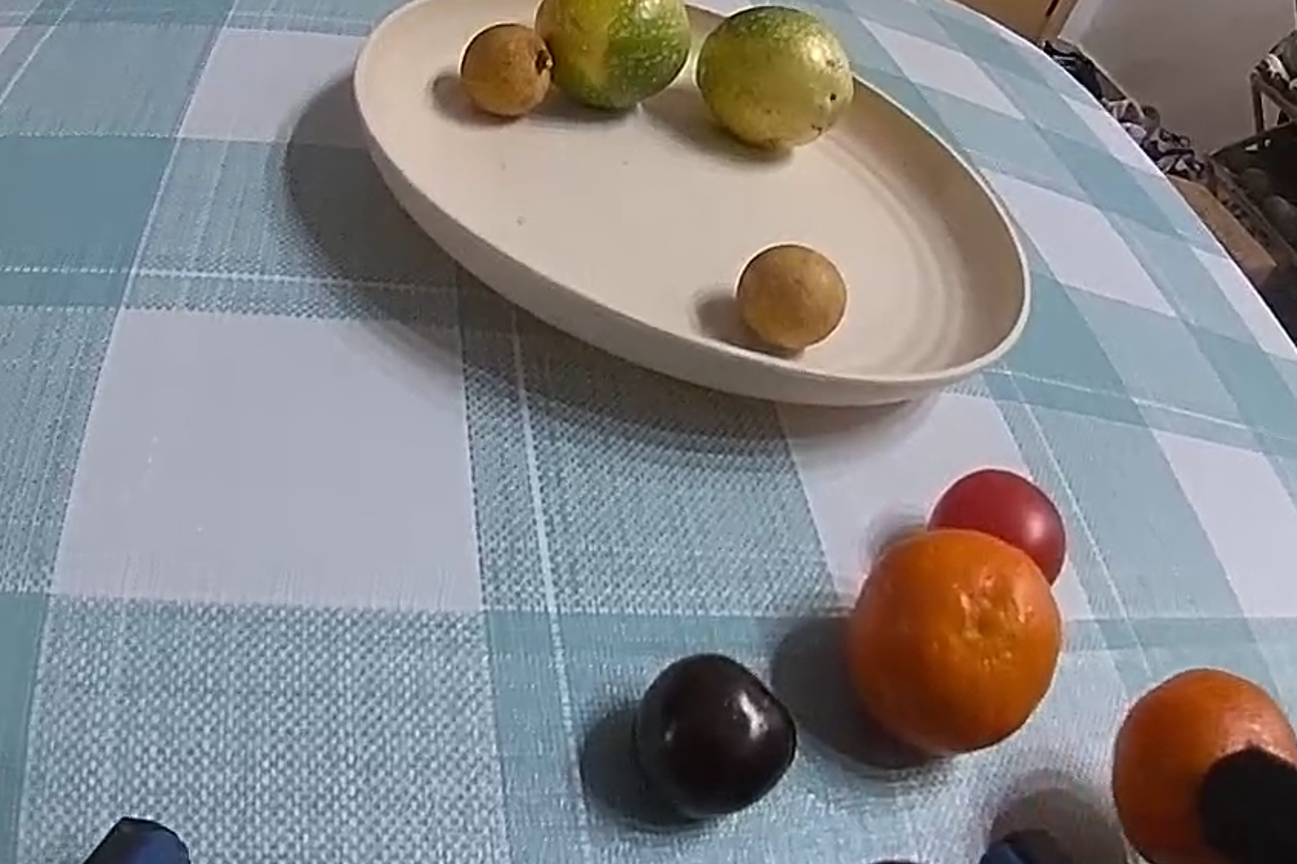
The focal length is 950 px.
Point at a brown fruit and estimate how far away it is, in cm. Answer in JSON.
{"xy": [791, 298], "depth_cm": 20.9}
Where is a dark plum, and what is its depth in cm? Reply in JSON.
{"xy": [714, 741], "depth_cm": 14.1}
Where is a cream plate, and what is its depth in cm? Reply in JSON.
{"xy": [620, 229], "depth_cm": 23.8}
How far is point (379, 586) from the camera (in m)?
0.163
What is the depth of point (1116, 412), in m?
0.269
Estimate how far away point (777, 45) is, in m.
0.251
